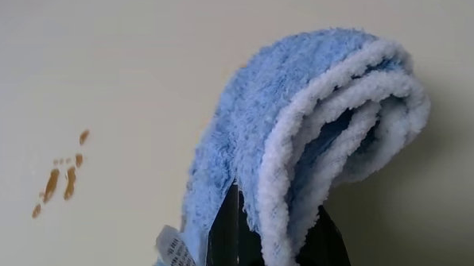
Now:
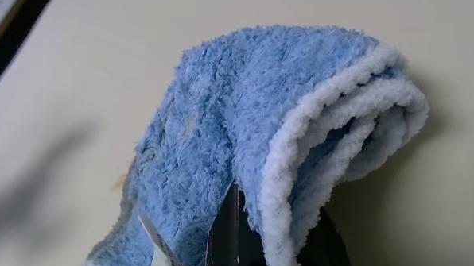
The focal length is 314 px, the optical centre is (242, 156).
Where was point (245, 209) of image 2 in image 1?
on the gripper
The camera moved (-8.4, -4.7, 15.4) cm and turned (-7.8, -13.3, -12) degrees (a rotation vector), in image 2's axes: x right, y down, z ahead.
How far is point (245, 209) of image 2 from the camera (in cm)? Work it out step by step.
Same point in image 1: it moves with the camera, so can't triangulate
Estimated depth ≈ 8.7 cm
